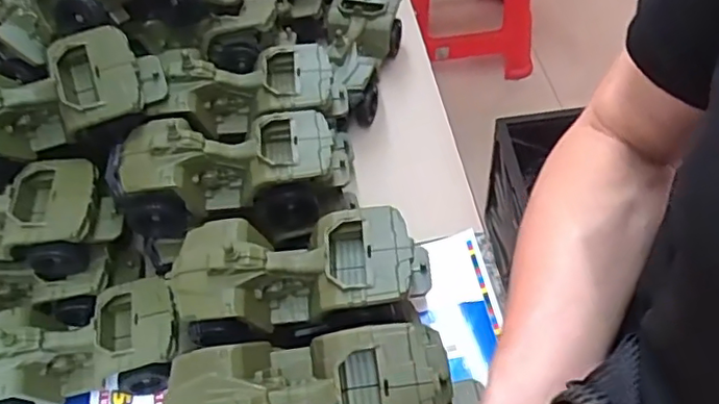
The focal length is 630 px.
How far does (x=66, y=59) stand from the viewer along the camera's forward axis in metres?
0.513

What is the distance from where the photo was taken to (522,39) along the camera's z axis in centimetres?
164.7

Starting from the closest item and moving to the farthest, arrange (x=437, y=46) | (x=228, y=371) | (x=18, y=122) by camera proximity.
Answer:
(x=228, y=371), (x=18, y=122), (x=437, y=46)

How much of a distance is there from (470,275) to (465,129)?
3.801 ft

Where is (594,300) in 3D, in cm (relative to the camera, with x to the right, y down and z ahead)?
(12.2, 5.1, 32.4)

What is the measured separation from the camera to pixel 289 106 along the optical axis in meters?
0.548

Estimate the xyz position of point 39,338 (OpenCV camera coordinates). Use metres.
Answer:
(-0.257, 0.110, 0.501)

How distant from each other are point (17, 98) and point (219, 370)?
0.911 feet

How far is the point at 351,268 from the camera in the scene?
474 mm

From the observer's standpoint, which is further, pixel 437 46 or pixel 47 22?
pixel 437 46

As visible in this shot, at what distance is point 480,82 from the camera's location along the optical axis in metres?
1.657

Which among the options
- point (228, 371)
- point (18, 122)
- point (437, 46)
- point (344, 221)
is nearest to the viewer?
point (228, 371)

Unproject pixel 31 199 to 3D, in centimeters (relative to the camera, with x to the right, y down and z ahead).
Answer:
(-27.8, -0.2, 53.0)

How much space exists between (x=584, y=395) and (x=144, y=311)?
0.368m

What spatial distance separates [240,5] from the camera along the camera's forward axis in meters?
0.605

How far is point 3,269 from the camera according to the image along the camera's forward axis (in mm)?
550

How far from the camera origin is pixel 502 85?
66.25 inches

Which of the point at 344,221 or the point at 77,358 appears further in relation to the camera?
the point at 77,358

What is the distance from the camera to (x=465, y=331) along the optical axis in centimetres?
54.9

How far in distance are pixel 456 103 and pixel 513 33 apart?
0.230 metres

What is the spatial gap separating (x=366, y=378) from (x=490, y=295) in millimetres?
183

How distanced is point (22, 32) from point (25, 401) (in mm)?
319
